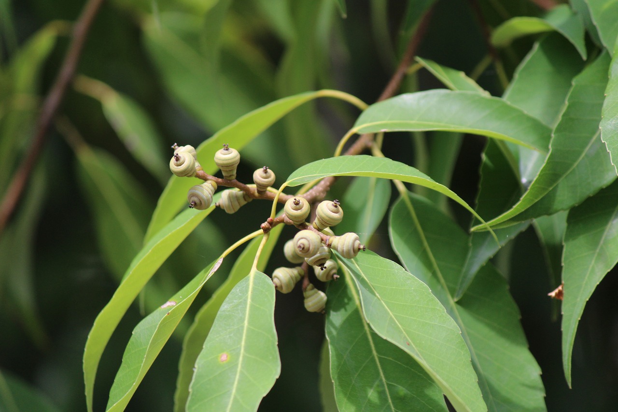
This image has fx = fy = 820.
### How far is the acorn cluster at <295, 214> from me, looking through this camera, in mm?
308

### Checking: how far is the ringed acorn cup at <346, 244> from my camera right now, in mm?
305

### how far apart the green leaf at <369, 171> and point <367, 344>
(in mm)
78

### Give the 3D distance separating the ringed acorn cup at <346, 244> and point <590, 235>. (in mm)
100

### What's the distance to the green leaf at <369, 171> from the camera position, in mm?
298

### how far is point <504, 111> from the acorn cluster at <295, 214> in real life
(in mm)
104

### Guess how far point <367, 344> is from the lens. (in mm)
334

### Checking: how far is point <470, 306> from my camera right now, in mm?
353

